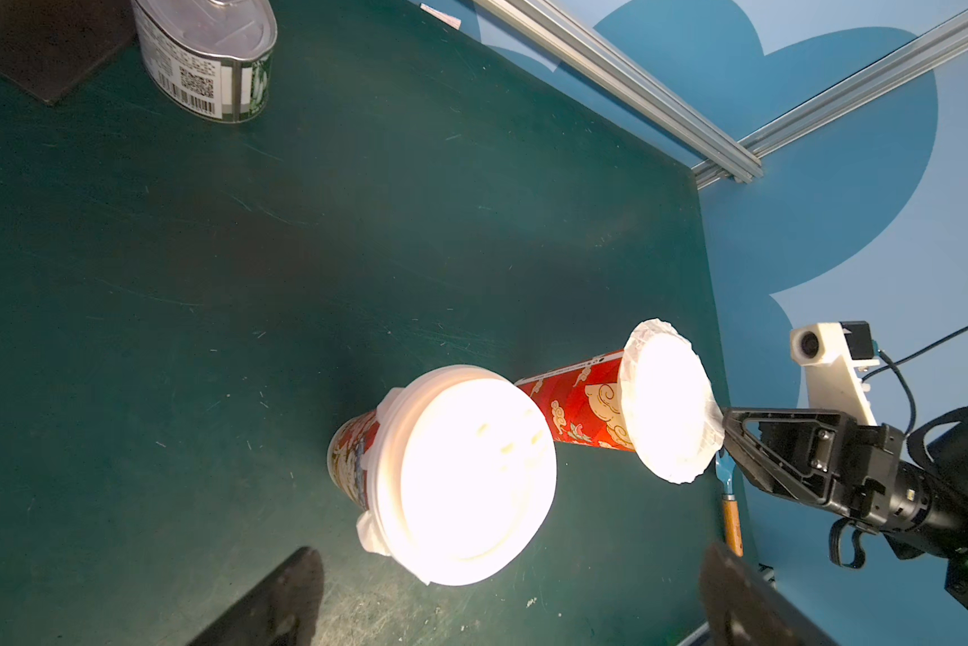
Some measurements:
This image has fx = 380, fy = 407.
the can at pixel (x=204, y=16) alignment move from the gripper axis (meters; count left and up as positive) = +0.186, +0.146
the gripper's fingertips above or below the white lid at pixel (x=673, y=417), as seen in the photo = below
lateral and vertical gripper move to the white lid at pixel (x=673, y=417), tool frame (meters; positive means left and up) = -0.116, -0.083
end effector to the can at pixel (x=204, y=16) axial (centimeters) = 22.5
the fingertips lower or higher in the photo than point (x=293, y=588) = higher
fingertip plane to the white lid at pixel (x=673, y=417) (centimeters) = 15.3
